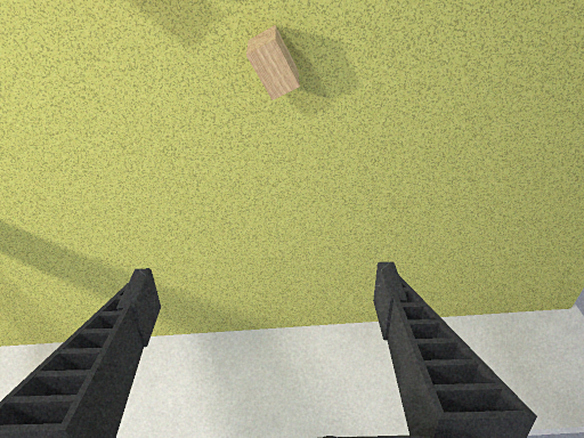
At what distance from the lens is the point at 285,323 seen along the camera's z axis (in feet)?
2.307

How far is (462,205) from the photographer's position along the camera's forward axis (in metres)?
0.542

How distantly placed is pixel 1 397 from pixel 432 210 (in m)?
0.713

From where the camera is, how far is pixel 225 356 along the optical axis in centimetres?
67.8

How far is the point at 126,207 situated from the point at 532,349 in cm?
63.8

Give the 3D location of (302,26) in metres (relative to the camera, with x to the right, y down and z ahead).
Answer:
(0.010, -0.181, 0.390)

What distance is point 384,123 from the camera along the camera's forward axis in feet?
1.509

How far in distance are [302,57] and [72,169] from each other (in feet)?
0.976

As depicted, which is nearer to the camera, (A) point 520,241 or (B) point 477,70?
(B) point 477,70

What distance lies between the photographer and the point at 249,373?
2.141ft

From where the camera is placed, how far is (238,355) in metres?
0.678

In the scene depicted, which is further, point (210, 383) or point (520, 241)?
point (210, 383)

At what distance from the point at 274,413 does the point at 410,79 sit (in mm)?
485

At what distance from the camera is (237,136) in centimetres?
46.5

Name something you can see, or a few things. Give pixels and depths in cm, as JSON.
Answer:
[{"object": "block", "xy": [273, 63], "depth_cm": 37.1}]

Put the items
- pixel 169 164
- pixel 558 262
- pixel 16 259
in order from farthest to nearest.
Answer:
pixel 558 262
pixel 16 259
pixel 169 164

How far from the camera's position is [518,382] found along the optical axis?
2.007 ft

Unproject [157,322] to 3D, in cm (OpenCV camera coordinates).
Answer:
(-22.3, 17.2, 69.0)
